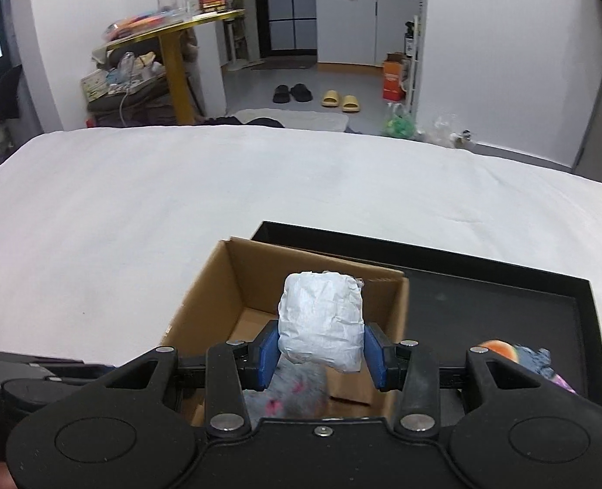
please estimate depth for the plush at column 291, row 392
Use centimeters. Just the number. 20.7
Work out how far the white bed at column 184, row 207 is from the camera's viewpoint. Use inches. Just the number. 19.4
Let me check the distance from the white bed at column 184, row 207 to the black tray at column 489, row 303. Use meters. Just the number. 0.450
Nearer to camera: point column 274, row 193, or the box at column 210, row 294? box at column 210, row 294
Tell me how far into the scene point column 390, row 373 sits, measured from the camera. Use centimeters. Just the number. 8.9
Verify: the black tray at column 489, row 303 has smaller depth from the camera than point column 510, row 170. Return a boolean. True
